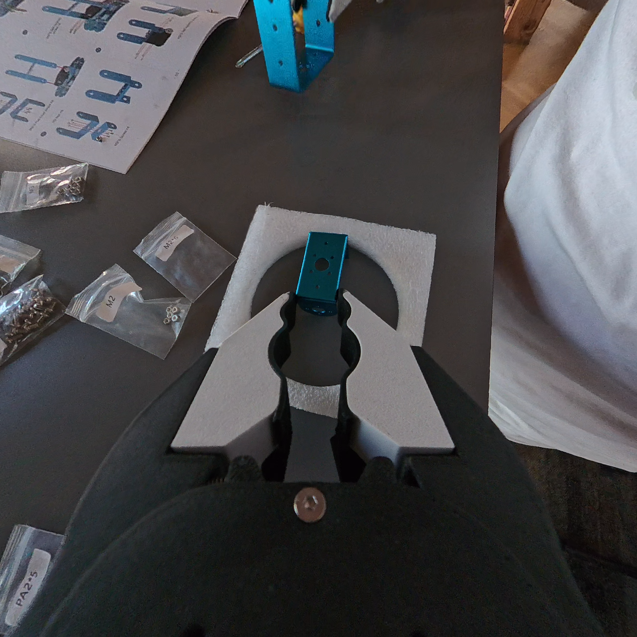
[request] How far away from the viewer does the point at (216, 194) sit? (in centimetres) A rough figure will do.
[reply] 20
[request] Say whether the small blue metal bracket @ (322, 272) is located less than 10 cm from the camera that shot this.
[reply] no
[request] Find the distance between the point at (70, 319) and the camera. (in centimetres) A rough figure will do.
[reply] 17
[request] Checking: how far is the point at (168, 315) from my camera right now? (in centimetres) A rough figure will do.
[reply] 17
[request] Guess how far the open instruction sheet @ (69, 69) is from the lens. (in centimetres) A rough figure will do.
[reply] 25
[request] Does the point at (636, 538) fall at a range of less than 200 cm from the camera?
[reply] yes
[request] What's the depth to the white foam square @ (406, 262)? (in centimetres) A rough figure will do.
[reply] 16
